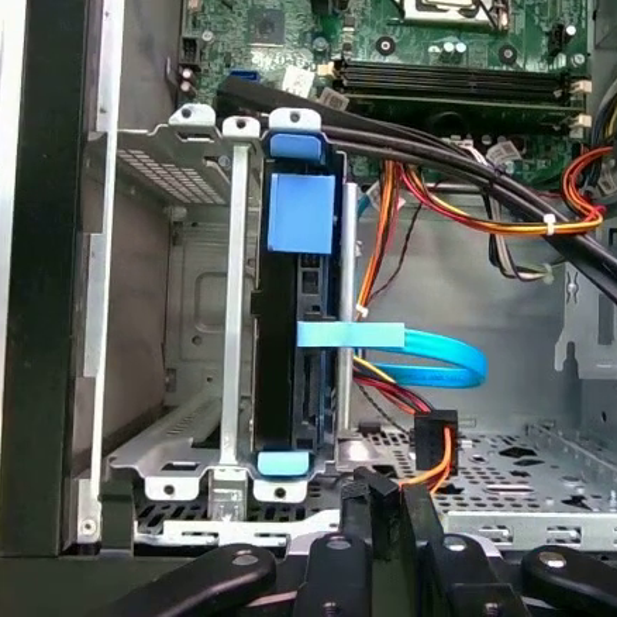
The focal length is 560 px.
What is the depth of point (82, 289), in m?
0.170
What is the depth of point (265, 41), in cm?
32.9
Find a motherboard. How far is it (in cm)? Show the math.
Location: (445, 40)
Edge pixels: (179, 57), (586, 63)
Apparent span = √((586 − 179)² + (63 − 57)²) = 407 px
True span ≈ 24.4 cm
Distance from the camera = focal length × true span ÷ apparent span = 560 × 24.4 ÷ 407 = 33.6 cm
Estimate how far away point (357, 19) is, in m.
0.333
